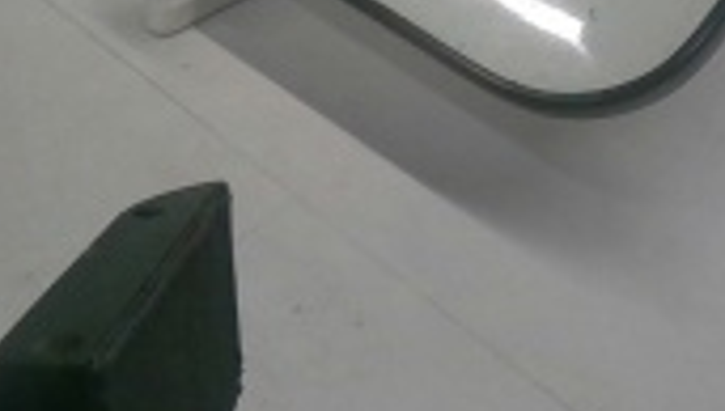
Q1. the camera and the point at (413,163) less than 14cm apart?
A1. No

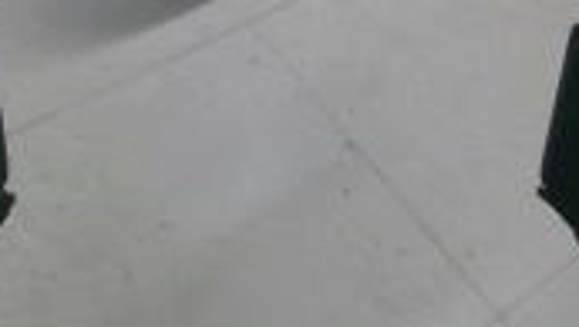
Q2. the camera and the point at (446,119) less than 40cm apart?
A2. Yes

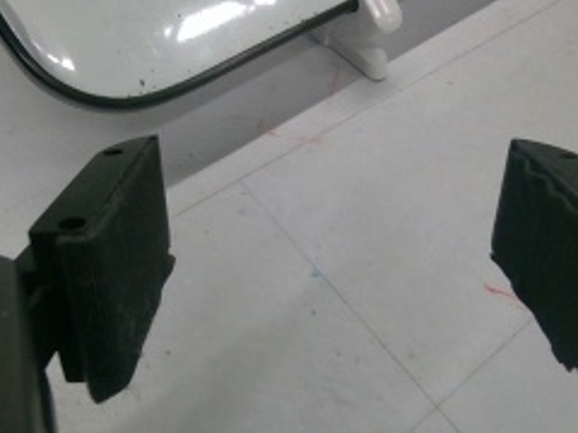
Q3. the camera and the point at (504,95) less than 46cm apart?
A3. Yes

